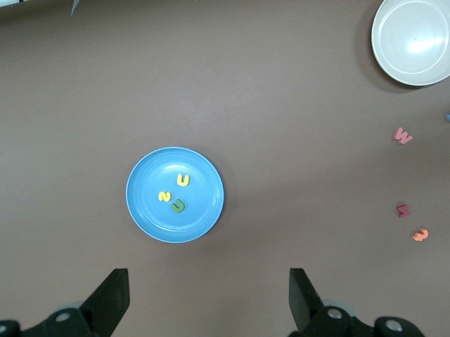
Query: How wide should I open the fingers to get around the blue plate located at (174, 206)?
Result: Roughly 0.197m
